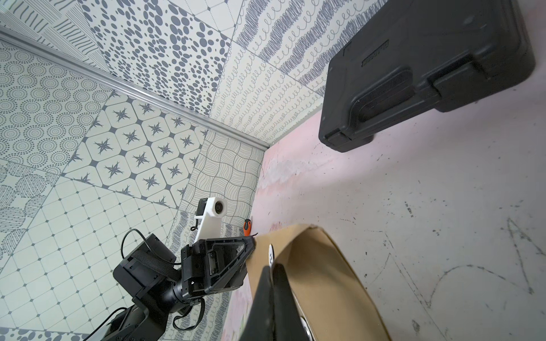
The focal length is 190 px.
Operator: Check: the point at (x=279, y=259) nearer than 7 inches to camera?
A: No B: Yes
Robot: B: Yes
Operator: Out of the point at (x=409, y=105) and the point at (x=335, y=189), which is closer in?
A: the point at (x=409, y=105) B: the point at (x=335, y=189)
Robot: A: the point at (x=409, y=105)
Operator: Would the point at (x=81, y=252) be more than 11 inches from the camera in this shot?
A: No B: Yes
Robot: B: Yes
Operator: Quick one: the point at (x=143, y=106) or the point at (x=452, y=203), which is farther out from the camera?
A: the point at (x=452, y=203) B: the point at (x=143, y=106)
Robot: B: the point at (x=143, y=106)
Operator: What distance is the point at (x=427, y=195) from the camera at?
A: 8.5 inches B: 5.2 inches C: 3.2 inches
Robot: A: 8.5 inches
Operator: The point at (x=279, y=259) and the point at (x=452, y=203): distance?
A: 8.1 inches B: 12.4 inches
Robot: A: 8.1 inches
